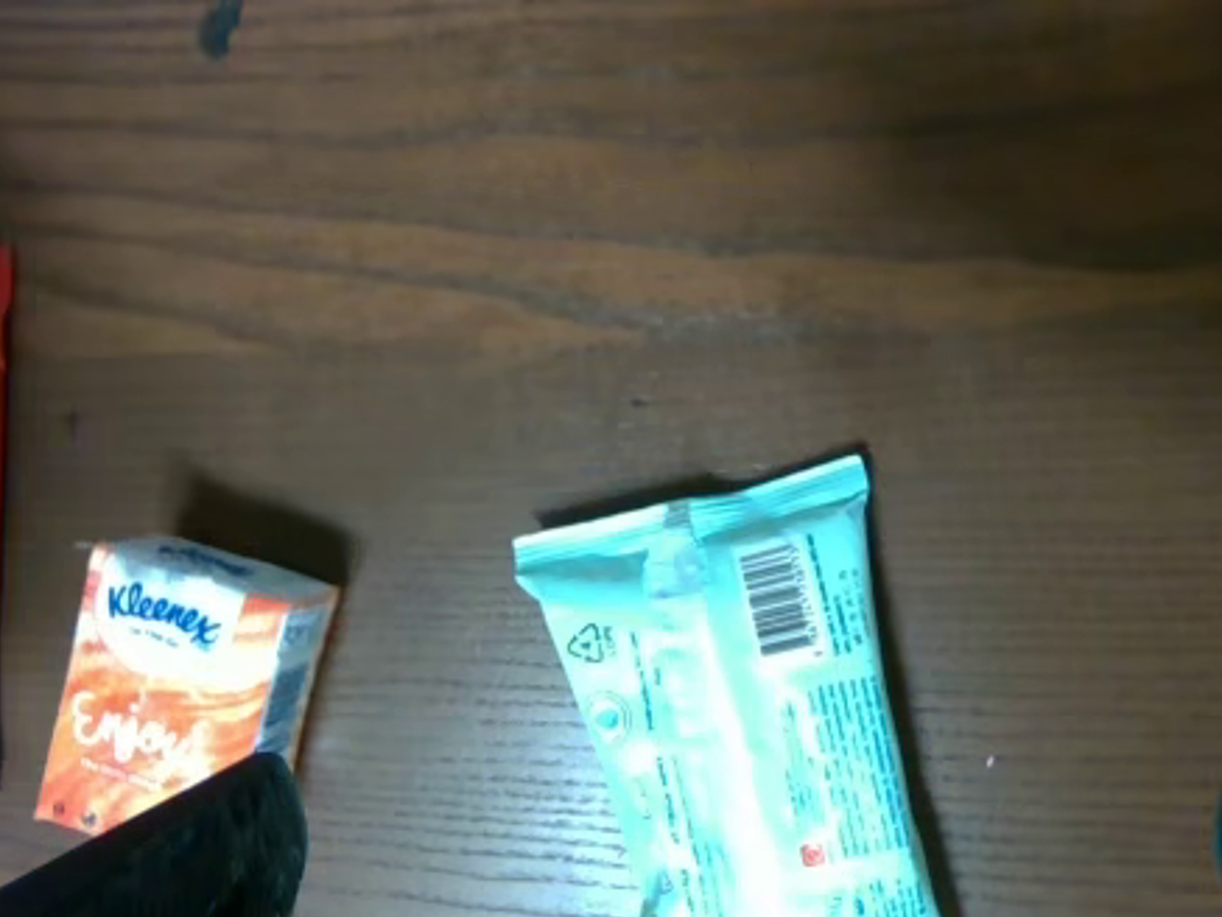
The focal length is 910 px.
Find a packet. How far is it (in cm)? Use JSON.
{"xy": [202, 624], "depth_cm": 21.2}
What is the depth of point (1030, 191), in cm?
20.8
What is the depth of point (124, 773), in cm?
21.5
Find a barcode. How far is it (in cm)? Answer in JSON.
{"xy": [773, 574], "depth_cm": 20.7}
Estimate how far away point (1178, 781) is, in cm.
21.5
